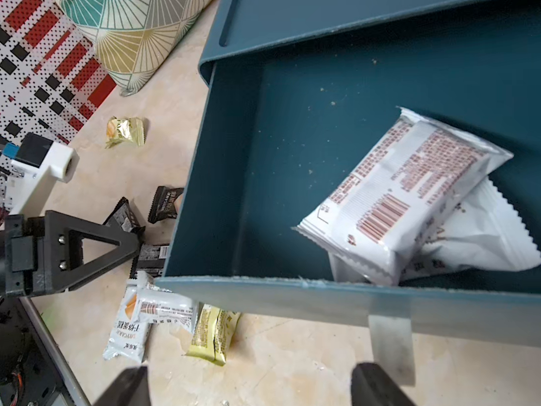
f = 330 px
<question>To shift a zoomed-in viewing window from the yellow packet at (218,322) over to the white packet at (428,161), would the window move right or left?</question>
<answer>Right.</answer>
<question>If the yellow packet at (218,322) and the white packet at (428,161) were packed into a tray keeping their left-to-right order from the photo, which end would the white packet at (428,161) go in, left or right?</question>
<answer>Right.</answer>
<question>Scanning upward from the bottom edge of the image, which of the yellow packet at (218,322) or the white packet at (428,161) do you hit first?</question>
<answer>The yellow packet.</answer>
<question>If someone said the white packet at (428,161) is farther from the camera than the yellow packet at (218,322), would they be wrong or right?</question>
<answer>Wrong.</answer>
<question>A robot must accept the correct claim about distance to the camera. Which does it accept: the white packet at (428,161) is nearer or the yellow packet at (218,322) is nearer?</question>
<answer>The white packet is nearer.</answer>
